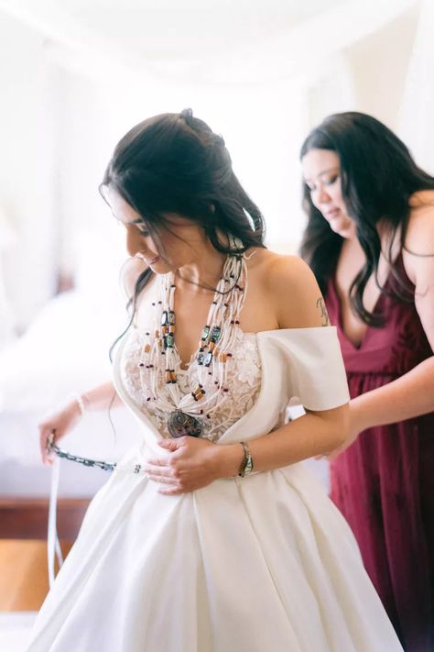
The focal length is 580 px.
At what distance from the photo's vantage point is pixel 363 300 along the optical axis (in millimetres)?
1135

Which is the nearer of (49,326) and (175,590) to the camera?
(175,590)

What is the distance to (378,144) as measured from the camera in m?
1.05

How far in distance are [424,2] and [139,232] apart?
3.91 feet

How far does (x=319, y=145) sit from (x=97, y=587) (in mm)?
829

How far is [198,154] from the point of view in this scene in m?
0.77

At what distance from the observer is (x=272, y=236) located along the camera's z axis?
2.12 metres

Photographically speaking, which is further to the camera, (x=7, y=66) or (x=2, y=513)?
(x=7, y=66)

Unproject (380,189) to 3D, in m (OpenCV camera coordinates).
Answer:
(0.30, -0.25, 1.05)

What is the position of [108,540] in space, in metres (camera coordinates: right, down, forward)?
(-0.16, 0.32, 0.86)

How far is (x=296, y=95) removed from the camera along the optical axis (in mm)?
1855

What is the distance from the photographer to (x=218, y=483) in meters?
0.86

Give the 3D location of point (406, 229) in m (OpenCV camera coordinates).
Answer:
(0.34, -0.17, 1.04)

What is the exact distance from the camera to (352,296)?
1143 millimetres

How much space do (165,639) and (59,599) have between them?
0.60 feet

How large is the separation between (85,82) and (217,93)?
21.4 inches

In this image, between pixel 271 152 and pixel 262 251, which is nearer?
pixel 262 251

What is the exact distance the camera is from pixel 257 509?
84cm

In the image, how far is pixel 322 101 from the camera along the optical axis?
1.85 meters

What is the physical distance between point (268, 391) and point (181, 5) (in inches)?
52.3

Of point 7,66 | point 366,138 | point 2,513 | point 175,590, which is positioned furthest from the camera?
point 7,66

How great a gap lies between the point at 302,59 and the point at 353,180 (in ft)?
2.74

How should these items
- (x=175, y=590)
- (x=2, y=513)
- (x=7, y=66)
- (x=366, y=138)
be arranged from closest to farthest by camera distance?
(x=175, y=590), (x=366, y=138), (x=2, y=513), (x=7, y=66)
